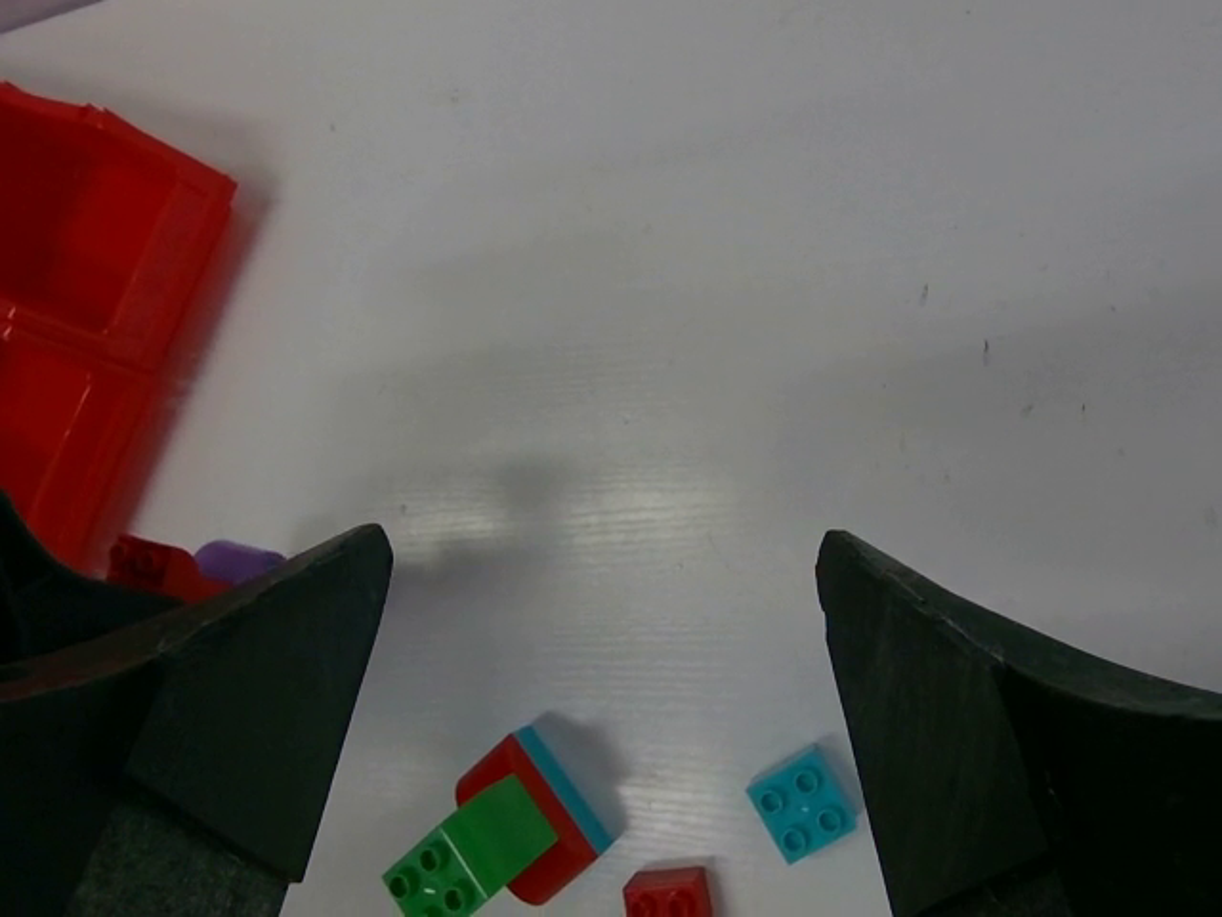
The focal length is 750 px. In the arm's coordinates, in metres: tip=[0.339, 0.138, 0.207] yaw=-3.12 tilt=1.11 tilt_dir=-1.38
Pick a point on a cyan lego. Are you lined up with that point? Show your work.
Cyan lego: at (802, 801)
Going straight down, the gripper lands at: (764, 582)
Offset right in the picture: about 0.014 m
Offset up in the picture: about -0.086 m
Picture right, in the arm's axes = (cos(yaw), sin(yaw)) = (cos(-3.12), sin(-3.12)) = (-1.000, -0.022)
Picture up, in the arm's axes = (-sin(yaw), cos(yaw)) = (0.022, -1.000)
Move = offset right * picture right + offset up * picture up = 0.014 * (-1.000, -0.022) + (-0.086) * (0.022, -1.000) = (-0.016, 0.086) m
New position = tip + move = (0.339, 0.138) + (-0.016, 0.086) = (0.323, 0.224) m
Length of the move = sqrt((-0.016)^2 + 0.086^2) = 0.087 m
Lined up (within 0.02 m)? 0.087 >= 0.02, so no
